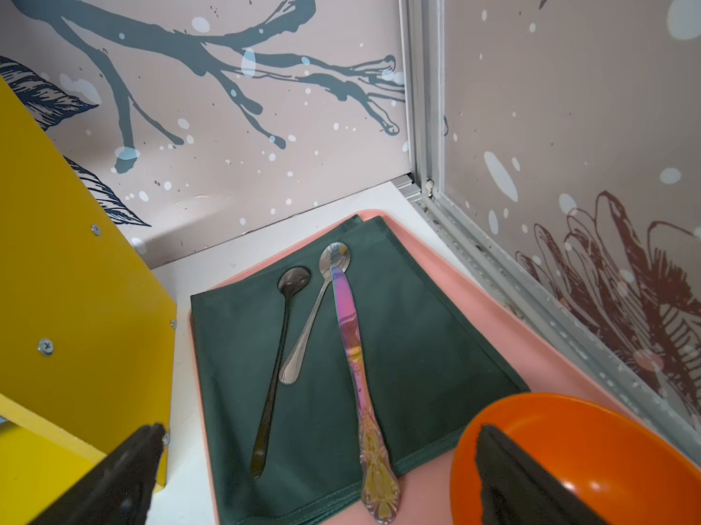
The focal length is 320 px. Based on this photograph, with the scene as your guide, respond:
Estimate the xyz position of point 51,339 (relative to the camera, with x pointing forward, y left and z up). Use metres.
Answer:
(0.177, 0.183, -0.044)

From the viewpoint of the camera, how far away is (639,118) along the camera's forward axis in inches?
9.07

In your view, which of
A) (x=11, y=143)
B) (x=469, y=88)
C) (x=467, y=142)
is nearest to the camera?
(x=11, y=143)

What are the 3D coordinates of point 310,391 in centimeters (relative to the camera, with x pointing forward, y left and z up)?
(27.4, 3.6, -10.3)

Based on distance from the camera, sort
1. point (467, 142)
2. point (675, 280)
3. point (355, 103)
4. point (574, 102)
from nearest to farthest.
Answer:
point (675, 280), point (574, 102), point (467, 142), point (355, 103)

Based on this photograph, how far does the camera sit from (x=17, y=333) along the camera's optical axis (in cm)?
15.7

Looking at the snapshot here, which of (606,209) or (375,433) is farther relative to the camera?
(606,209)

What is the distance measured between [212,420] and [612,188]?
0.357 meters

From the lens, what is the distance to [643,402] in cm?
29.2

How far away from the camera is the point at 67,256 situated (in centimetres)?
21.5

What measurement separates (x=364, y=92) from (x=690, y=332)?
0.411 metres

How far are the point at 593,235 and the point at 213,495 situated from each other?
1.175ft

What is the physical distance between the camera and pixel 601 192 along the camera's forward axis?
27.5cm

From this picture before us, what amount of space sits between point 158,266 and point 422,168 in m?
0.446

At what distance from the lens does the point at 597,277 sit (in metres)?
0.308

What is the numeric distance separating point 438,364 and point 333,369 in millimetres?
87

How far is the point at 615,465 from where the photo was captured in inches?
6.96

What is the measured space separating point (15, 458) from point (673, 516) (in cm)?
46.4

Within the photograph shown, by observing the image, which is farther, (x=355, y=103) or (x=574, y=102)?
(x=355, y=103)

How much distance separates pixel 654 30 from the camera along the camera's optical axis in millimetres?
206

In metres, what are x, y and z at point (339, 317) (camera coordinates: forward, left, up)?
(0.321, 0.012, -0.051)

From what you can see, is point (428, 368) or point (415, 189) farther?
point (415, 189)

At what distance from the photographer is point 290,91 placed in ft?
1.433
